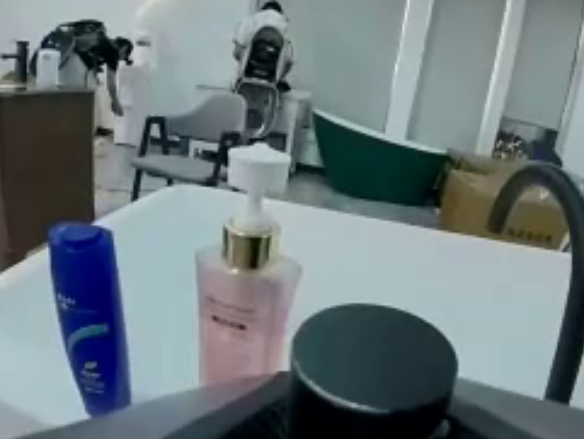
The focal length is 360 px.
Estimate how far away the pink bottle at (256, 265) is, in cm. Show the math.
Actual size: about 6.5 cm
Opposite edges: (197, 265), (299, 265)
Size in pixels = 299 - 197 = 102 px
Depth = focal length * actual size / size in pixels = 360 * 6.5 / 102 = 22.9 cm
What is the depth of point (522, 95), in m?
3.502
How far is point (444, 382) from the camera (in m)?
0.078
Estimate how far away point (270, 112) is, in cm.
269.5
